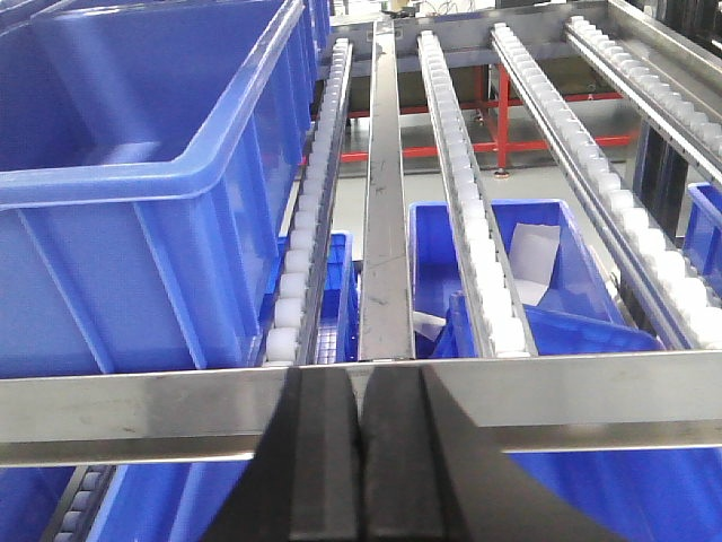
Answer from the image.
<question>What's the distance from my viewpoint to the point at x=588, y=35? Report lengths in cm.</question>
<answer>102</answer>
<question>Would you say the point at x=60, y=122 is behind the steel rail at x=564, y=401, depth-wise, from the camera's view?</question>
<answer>yes</answer>
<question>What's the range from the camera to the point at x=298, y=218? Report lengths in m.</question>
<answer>0.58</answer>
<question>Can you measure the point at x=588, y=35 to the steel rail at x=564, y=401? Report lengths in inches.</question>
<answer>33</answer>
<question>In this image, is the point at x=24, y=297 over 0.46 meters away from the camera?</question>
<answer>no</answer>
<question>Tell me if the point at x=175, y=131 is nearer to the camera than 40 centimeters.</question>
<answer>no</answer>
